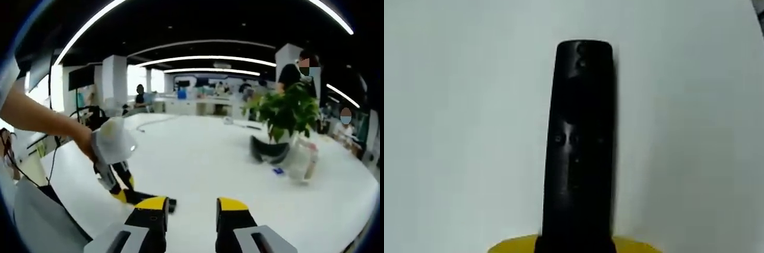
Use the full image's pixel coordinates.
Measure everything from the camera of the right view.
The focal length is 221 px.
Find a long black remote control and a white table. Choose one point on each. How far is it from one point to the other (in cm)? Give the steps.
Long black remote control: pixel (578, 162), depth ≈ 11.3 cm
White table: pixel (423, 121), depth ≈ 15.1 cm
Offset in the image plane ≈ 13.2 cm
Depth offset = 15.1 - 11.3 = 3.8 cm
Distance = √(offset in the image plane² + depth offset²) = √(13.2² + 3.8²) = 13.7 cm
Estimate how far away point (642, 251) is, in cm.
8.5
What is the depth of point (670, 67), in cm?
15.3
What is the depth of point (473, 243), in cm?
12.8
